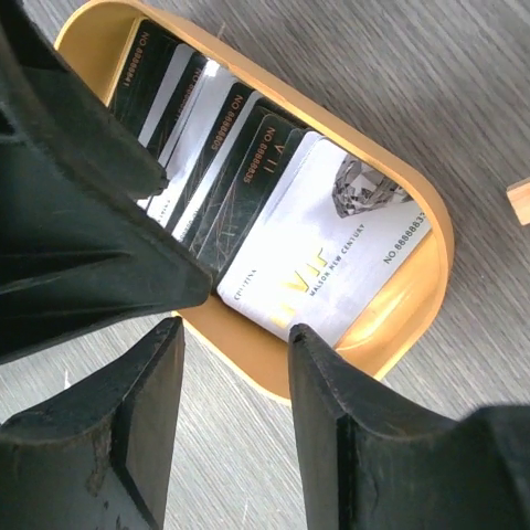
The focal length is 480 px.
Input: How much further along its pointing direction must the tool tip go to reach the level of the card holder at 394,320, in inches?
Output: 1.0 inches ahead.
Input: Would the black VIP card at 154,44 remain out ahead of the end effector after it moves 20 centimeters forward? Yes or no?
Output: no
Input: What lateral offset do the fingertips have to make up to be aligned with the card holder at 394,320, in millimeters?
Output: Looks like 64 millimeters to the right.
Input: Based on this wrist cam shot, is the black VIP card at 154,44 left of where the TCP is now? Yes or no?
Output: yes
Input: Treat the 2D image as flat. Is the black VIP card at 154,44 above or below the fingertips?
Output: The black VIP card at 154,44 appears above the fingertips in the 2D image.
